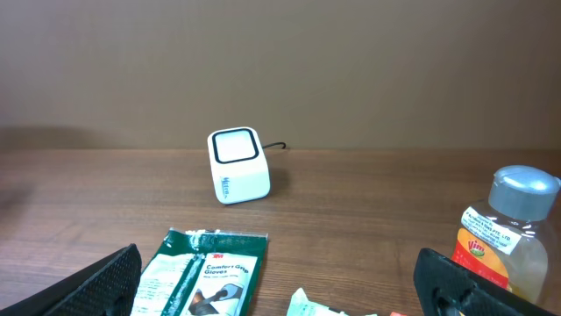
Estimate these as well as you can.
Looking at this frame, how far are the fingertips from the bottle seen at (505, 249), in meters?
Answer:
I'd put it at 0.199 meters.
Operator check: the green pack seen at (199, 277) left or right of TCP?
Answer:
Going by the photo, left.
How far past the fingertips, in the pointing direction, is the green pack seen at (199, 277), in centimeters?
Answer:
15.7 centimeters forward.
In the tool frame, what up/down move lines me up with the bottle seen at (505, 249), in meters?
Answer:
Go 0.074 meters down.
